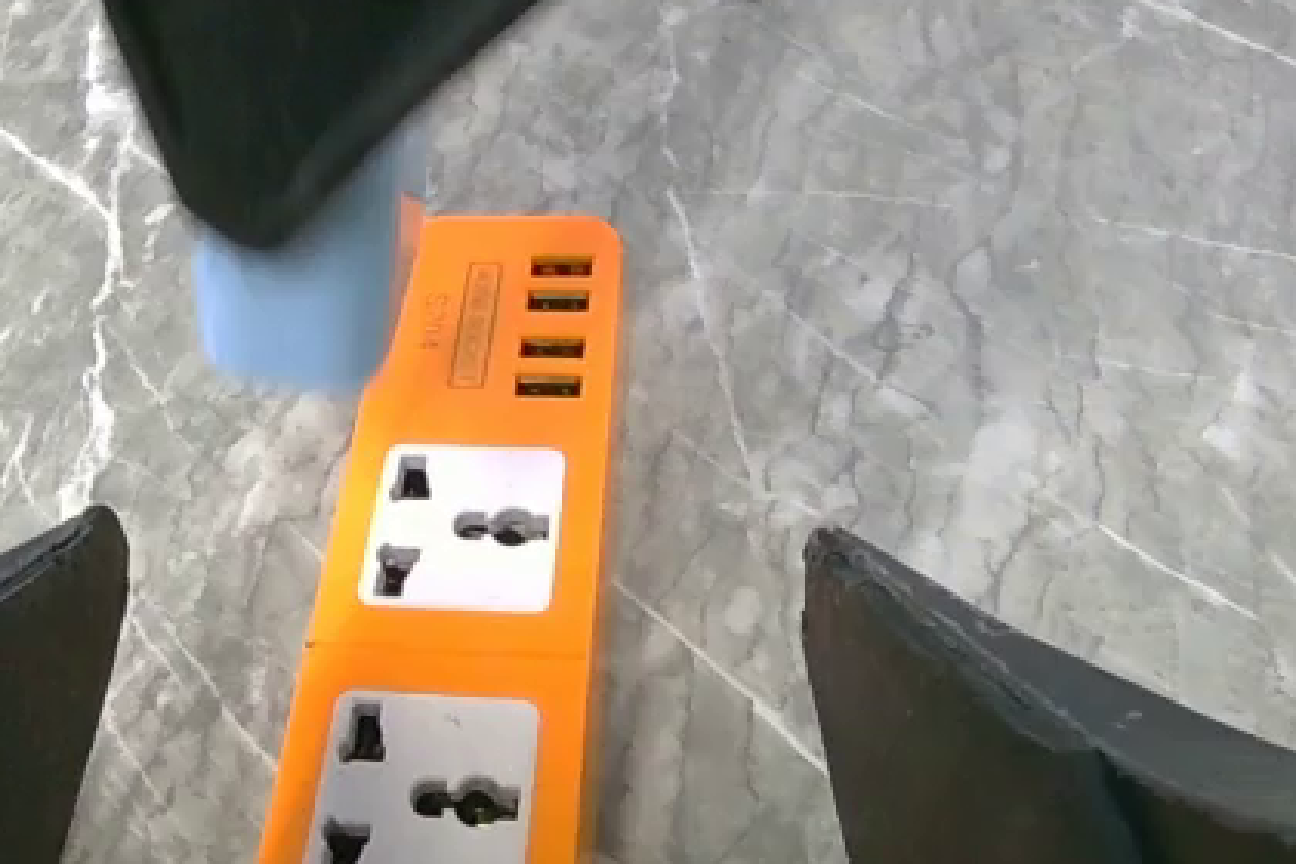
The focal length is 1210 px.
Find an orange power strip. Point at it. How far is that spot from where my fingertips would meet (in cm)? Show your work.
Where the fingertips would meet: pixel (460, 553), depth ≈ 14.9 cm
Orange power strip: pixel (455, 683), depth ≈ 19.8 cm
Forward = object depth − fingertip depth = 19.8 − 14.9 = 4.9 cm
Right of the fingertips ≈ -0.3 cm
Down from the fingertips ≈ 2.7 cm
Total distance = √(forward² + right² + down²) = √(4.9² + (-0.3)² + 2.7²) = 5.6 cm
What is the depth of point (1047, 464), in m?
0.246
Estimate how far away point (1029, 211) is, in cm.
28.8
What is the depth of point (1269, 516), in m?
0.234
